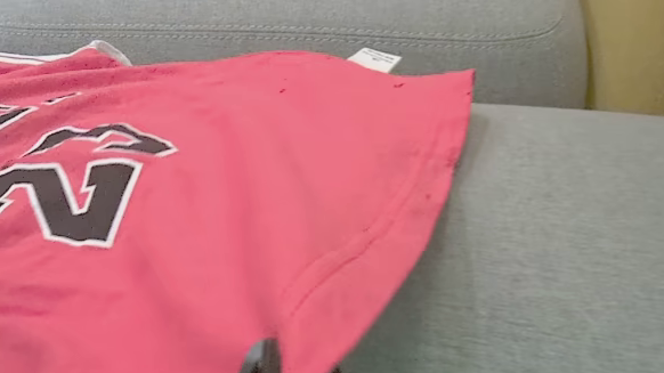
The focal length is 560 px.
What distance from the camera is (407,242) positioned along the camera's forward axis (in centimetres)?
19.6

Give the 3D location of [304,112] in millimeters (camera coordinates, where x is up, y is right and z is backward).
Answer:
(34, -14, -283)

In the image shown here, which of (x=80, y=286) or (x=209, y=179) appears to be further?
(x=209, y=179)

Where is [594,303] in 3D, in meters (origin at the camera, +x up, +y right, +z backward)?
(-0.042, 0.093, -0.204)

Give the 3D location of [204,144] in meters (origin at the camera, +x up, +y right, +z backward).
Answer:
(0.019, -0.057, -0.258)

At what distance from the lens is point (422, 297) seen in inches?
8.04

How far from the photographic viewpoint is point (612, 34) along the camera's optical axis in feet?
1.617

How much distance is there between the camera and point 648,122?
312mm

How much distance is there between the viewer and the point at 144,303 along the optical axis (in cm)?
18.2

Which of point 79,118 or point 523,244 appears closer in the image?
point 523,244

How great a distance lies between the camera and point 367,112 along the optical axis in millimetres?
285

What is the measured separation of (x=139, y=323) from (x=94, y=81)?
7.53 inches

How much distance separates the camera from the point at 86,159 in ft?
0.820

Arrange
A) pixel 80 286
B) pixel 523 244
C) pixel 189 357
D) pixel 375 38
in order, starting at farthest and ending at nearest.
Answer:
1. pixel 375 38
2. pixel 523 244
3. pixel 80 286
4. pixel 189 357

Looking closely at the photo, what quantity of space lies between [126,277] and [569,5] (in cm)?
44.8

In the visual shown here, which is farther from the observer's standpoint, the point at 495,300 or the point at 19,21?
the point at 19,21

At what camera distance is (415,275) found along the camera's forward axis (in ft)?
0.697

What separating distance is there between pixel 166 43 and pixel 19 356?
0.362 meters

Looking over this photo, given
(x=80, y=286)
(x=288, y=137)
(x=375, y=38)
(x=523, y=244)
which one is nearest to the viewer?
(x=80, y=286)

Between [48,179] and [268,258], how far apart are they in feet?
0.389

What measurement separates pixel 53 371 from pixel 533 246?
0.180m

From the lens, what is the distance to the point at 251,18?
0.481m

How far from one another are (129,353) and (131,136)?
5.22 inches
